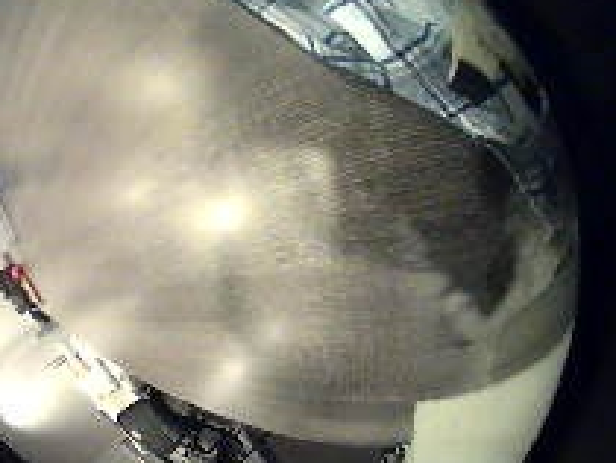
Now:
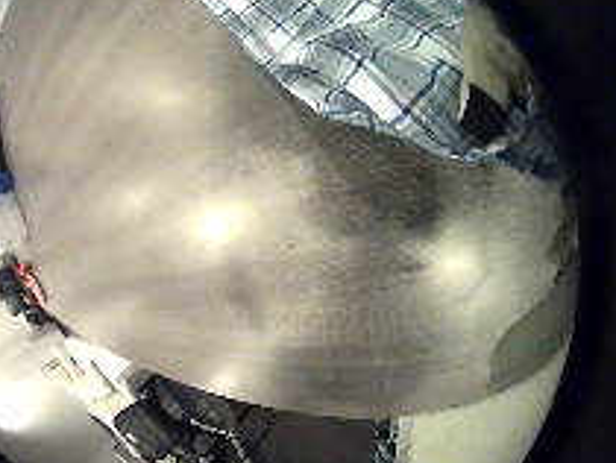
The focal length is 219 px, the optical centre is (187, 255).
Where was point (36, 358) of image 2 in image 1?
[43, 356]
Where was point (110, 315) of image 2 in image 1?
[98, 321]
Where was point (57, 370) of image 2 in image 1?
[63, 367]
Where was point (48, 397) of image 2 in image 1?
[56, 393]
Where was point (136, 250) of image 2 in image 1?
[112, 257]
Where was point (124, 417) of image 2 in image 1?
[129, 414]
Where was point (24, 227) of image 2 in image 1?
[10, 230]
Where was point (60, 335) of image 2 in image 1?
[63, 333]
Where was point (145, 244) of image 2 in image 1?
[119, 251]
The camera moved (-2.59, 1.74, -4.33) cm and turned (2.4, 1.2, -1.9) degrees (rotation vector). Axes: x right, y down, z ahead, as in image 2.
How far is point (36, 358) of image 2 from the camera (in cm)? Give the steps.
Same point in image 1: (43, 356)
Lens distortion: too large to triangulate
Depth ≈ 360.0 cm
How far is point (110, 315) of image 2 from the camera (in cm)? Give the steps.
Same point in image 1: (98, 321)
Lens distortion: too large to triangulate
Depth ≈ 44.9 cm
